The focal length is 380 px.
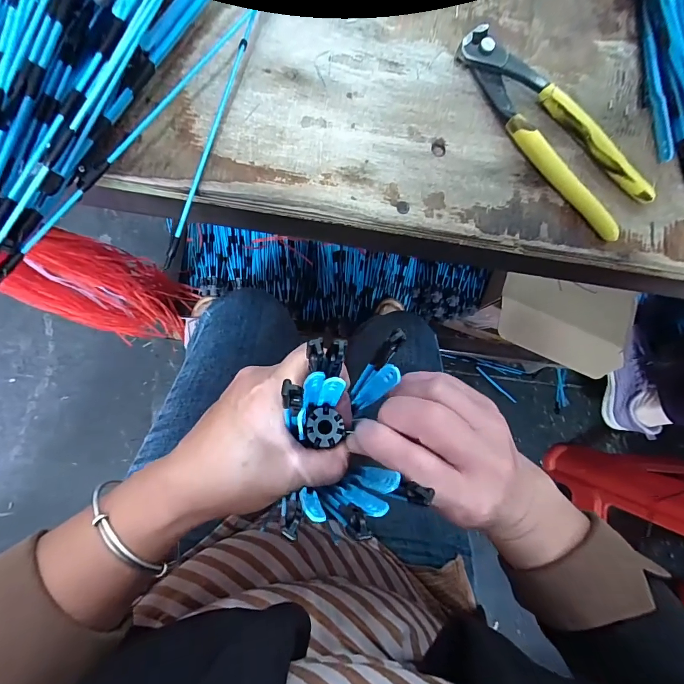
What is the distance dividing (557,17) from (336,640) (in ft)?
1.480

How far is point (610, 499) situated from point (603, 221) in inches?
33.36

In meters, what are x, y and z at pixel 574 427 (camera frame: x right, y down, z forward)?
(0.668, 0.246, 1.093)

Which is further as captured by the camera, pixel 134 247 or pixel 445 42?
pixel 134 247

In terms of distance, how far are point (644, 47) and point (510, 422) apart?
931mm

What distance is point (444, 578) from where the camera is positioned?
1.107 ft

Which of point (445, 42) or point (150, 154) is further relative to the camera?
point (445, 42)

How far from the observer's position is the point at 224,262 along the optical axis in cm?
75.2

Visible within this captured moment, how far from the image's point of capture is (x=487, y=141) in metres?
0.263

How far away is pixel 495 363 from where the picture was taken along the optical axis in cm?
104.7

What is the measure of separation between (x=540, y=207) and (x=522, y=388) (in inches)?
36.64

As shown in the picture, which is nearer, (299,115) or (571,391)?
(299,115)

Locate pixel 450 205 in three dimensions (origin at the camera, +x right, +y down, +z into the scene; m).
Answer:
(0.071, -0.090, 0.250)

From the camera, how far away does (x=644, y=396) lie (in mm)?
832

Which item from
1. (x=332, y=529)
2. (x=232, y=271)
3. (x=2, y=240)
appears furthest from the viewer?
(x=232, y=271)

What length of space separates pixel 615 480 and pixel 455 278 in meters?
0.593

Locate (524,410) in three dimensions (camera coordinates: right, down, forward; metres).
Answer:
(0.511, 0.193, 1.067)

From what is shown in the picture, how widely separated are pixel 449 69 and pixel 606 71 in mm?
125

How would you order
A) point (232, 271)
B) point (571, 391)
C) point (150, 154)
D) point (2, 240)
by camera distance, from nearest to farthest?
point (2, 240) → point (150, 154) → point (232, 271) → point (571, 391)

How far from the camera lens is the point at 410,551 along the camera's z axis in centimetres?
34.0

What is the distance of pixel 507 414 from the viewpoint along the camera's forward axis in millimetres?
1059

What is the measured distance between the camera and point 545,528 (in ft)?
0.740

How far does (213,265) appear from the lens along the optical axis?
75.4cm
